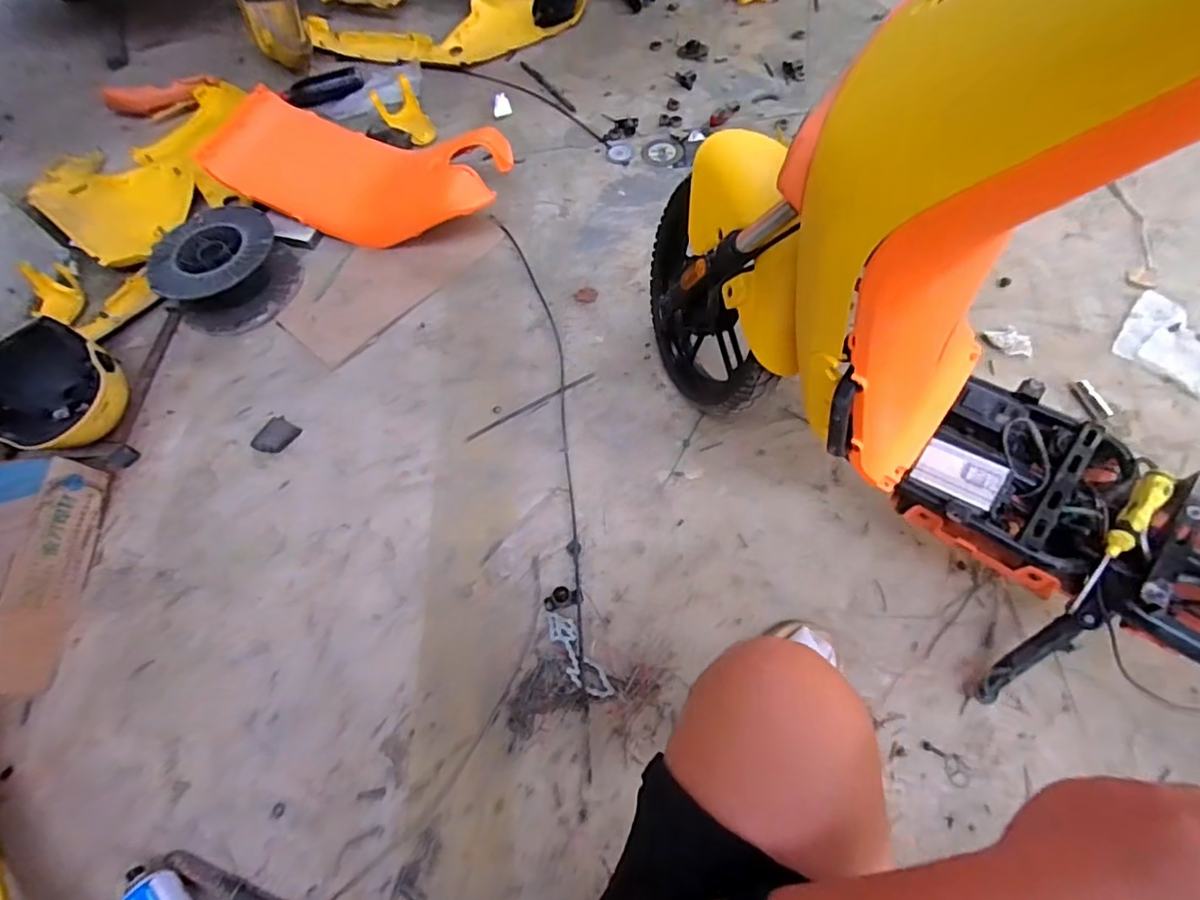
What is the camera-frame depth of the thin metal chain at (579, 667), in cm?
85.2
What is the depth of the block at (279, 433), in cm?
104.4
